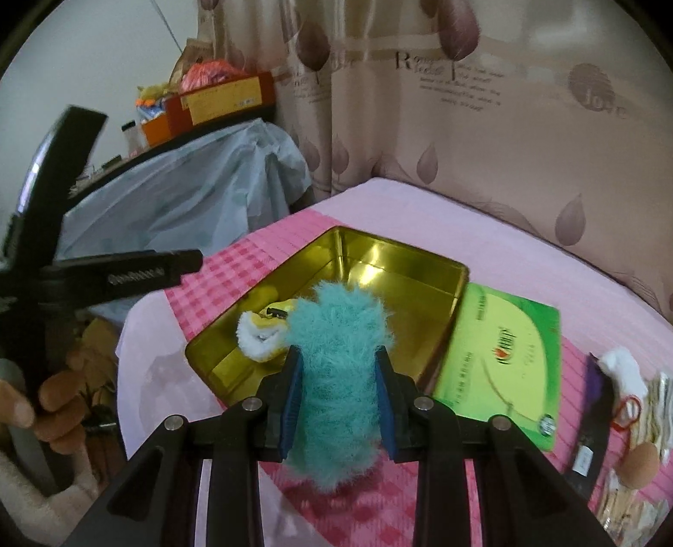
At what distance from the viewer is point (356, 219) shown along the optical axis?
43.8cm

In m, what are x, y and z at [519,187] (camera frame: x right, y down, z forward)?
(0.310, -0.150, 0.356)

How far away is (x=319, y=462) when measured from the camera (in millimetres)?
89

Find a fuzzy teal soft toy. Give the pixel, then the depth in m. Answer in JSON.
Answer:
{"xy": [339, 338], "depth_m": 0.117}

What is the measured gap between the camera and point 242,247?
40.4 centimetres

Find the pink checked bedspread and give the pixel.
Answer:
[361, 523]

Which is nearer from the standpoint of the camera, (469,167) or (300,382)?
(300,382)

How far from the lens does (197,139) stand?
0.623 meters

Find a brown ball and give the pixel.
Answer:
[640,462]

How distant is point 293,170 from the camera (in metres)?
0.826

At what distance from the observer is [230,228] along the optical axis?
753 millimetres

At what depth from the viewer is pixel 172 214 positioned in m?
0.665

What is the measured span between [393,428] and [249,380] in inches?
7.62

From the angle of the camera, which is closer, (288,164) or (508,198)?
(508,198)

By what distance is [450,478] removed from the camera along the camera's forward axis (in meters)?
0.044

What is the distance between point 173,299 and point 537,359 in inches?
16.51

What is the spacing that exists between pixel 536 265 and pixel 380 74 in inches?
18.08

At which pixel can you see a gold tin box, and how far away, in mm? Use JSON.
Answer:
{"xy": [382, 269], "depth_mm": 326}

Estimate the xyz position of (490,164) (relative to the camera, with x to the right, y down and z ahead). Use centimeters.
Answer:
(26.9, -19.5, 38.0)

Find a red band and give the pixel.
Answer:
[627,411]

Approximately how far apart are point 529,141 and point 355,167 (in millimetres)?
373

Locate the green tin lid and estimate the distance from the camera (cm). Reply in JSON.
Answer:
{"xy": [503, 359], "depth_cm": 14.7}

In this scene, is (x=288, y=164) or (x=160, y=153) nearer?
(x=160, y=153)
